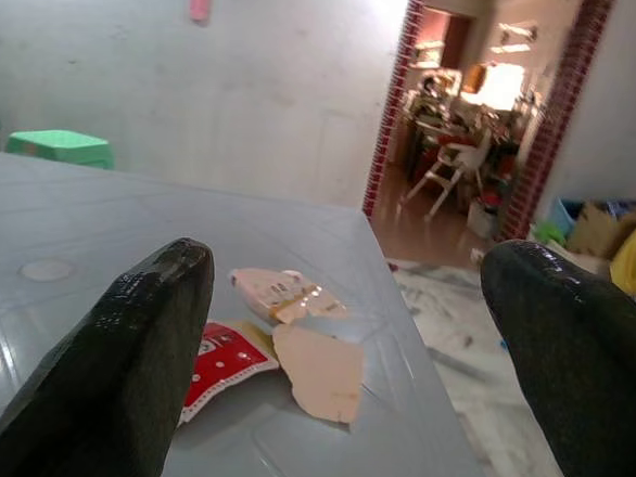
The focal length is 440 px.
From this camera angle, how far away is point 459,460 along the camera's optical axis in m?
0.302

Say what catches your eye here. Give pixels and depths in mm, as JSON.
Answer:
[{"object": "tan card", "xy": [321, 373], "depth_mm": 342}, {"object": "pale wrapper", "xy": [277, 292], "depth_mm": 389}]

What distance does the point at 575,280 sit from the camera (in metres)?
0.077

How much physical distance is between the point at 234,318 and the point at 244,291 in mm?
44

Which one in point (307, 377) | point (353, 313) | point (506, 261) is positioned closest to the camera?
point (506, 261)

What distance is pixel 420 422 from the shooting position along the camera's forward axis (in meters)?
0.330

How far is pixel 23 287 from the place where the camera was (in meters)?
0.395

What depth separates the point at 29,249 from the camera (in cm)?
46.0

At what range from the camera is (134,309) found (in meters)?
0.067

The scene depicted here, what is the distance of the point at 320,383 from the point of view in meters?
0.334

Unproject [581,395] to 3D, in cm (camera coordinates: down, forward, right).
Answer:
(2.5, 7.2, 4.2)

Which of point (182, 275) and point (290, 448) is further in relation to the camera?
point (290, 448)

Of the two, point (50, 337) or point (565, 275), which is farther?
point (50, 337)

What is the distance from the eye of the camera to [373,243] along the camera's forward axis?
70.3 centimetres

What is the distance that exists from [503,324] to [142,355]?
7.2 cm

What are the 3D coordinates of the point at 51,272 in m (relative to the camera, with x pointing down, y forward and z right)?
(0.033, 0.427, -0.261)

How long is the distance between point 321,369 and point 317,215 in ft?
1.561

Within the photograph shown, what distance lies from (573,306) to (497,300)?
24 mm
